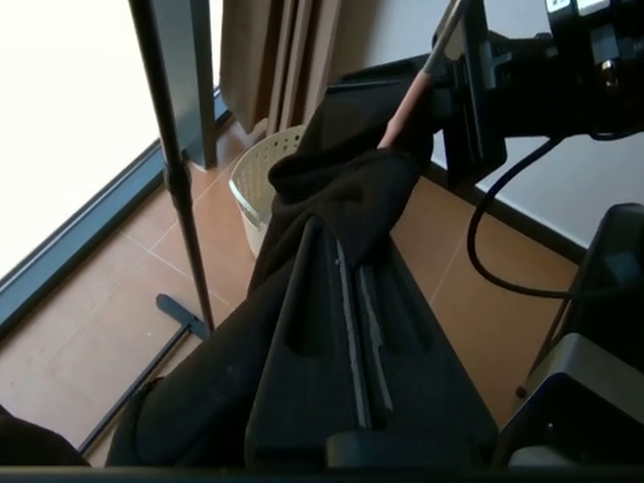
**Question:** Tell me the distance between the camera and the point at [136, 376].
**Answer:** Approximately 118 cm

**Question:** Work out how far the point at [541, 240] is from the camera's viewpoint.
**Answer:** Approximately 158 cm

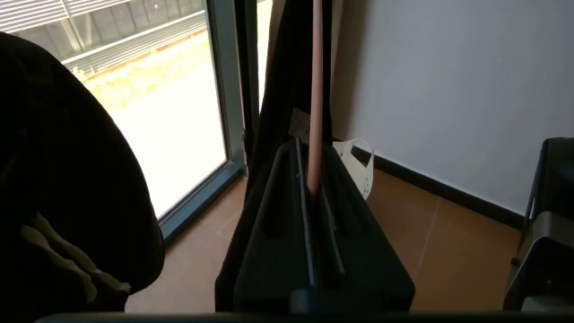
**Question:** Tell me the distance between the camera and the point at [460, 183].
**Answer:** Approximately 143 cm

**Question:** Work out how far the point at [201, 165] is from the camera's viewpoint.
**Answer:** Approximately 153 cm

